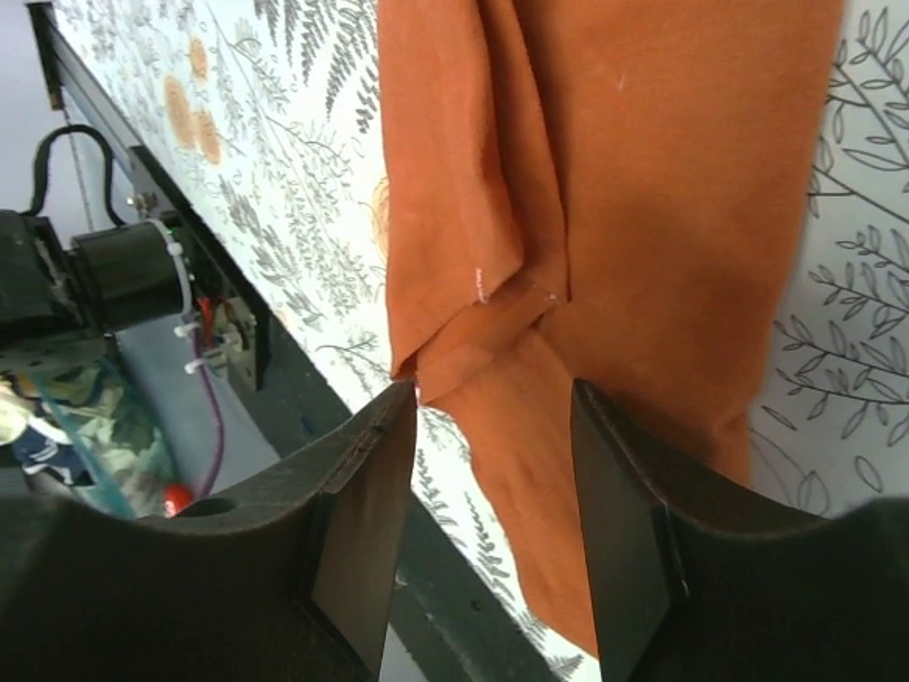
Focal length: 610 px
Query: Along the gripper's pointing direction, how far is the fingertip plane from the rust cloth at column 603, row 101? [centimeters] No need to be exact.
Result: 4 cm.
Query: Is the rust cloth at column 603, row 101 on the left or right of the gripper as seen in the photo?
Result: Right.
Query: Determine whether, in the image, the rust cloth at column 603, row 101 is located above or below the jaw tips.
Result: Above.
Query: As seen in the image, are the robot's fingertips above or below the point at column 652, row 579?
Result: Above.
